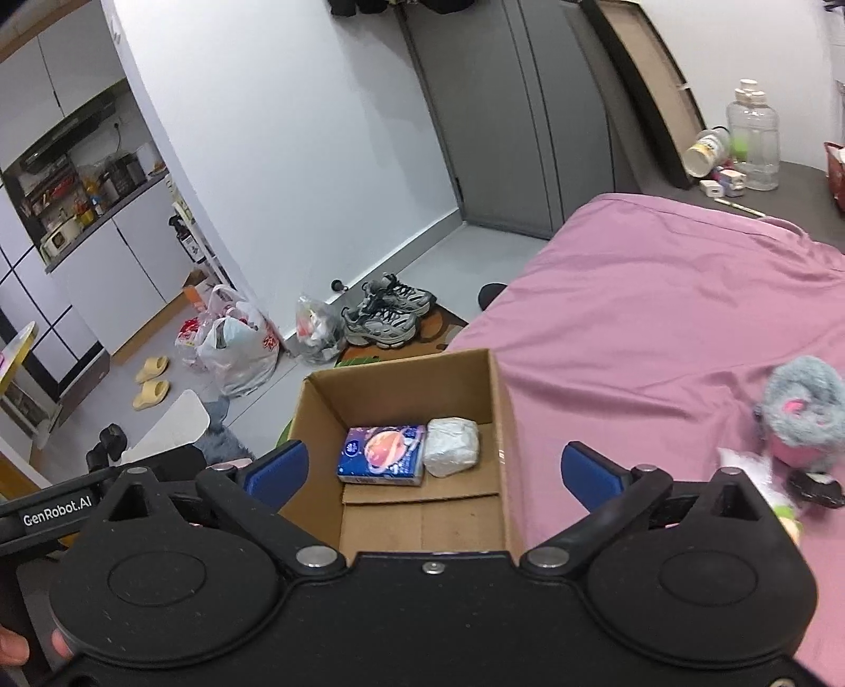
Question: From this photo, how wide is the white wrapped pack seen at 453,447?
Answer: 4.7 cm.

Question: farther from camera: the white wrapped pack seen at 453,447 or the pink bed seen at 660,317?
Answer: The pink bed.

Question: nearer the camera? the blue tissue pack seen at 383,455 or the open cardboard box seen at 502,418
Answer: The open cardboard box.

